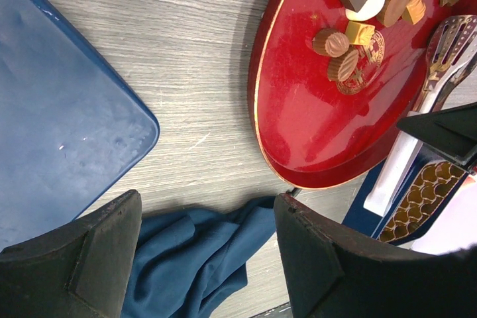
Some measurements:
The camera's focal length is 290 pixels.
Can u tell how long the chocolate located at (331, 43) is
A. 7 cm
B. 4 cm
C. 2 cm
B
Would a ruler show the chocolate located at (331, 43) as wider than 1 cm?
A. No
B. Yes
B
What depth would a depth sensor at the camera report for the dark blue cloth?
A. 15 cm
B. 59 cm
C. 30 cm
C
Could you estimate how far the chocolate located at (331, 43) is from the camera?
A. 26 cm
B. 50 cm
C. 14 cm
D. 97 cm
A
